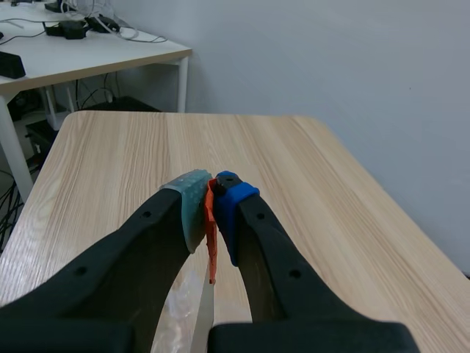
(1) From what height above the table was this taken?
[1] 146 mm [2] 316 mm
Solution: [2] 316 mm
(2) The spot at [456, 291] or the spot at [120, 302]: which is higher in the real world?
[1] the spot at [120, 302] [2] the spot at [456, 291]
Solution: [1] the spot at [120, 302]
